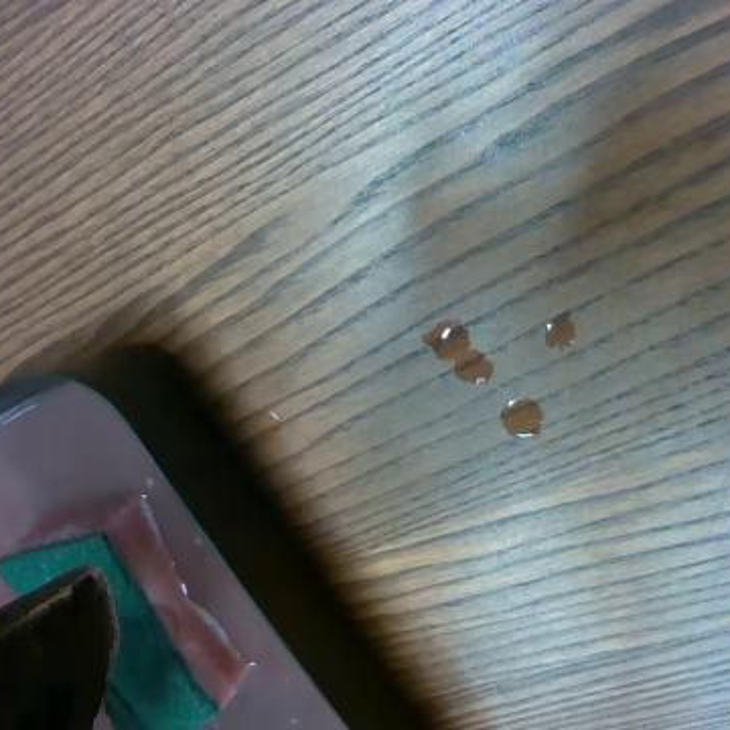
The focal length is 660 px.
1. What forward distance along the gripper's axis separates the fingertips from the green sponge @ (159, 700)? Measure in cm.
10.2 centimeters
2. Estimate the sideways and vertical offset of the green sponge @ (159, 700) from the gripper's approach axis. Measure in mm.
103 millimeters left, 151 millimeters down
